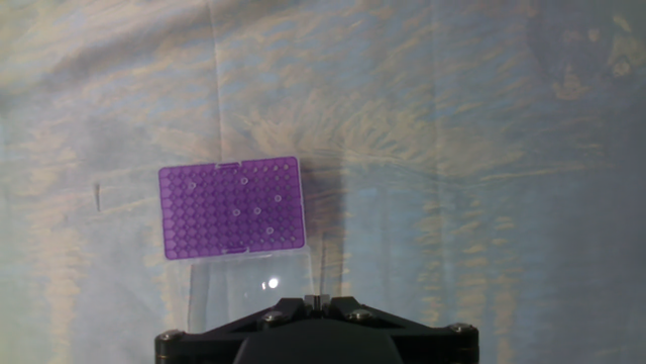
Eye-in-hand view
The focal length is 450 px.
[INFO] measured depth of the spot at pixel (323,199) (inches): 17
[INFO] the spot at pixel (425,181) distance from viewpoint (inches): 17
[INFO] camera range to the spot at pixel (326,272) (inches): 17
